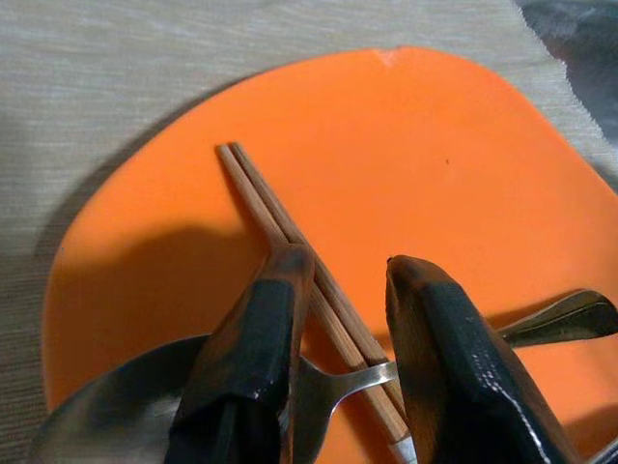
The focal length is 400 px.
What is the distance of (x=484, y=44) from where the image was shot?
0.246 metres

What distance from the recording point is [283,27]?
203 mm

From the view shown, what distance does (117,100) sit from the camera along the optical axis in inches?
5.96

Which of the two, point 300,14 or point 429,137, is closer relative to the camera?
point 429,137

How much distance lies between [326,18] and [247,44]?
57 mm

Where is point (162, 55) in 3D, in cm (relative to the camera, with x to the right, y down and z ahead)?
(-6.6, -7.9, 17.0)

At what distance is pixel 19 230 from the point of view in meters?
0.119

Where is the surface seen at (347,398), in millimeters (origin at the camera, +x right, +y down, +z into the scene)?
(10, 47, 111)

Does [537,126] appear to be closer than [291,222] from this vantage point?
No

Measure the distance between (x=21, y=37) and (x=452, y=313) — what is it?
19.0cm

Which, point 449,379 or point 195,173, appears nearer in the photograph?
point 449,379

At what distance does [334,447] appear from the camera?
105 millimetres

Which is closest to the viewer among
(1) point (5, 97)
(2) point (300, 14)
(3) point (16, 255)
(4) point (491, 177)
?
(3) point (16, 255)

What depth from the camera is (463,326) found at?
0.216 feet

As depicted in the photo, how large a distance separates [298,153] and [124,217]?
0.068m

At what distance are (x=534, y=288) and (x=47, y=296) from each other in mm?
164

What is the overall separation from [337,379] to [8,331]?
0.090m

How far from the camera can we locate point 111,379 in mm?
91

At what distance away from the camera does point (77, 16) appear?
0.552ft

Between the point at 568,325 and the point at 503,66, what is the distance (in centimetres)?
16.6

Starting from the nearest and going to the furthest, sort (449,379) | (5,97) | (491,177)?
(449,379)
(5,97)
(491,177)

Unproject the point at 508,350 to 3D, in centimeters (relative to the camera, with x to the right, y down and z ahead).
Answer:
(3.2, 1.9, 6.4)

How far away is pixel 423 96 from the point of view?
189 mm
